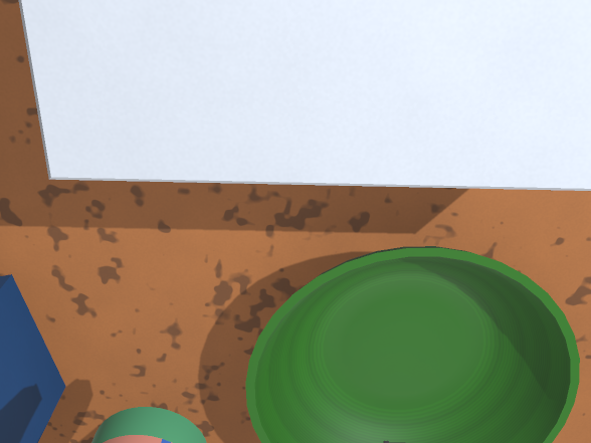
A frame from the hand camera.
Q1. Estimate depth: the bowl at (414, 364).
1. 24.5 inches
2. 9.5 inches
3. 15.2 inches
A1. 2.

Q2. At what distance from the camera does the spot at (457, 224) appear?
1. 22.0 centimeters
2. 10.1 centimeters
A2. 1.

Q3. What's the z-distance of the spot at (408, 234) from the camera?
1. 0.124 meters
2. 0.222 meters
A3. 2.

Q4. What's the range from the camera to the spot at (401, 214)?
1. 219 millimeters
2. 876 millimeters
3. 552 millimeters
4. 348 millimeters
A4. 1.

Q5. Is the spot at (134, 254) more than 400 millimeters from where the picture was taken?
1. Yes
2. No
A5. 2.

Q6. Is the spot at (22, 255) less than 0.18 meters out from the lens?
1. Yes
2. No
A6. 2.

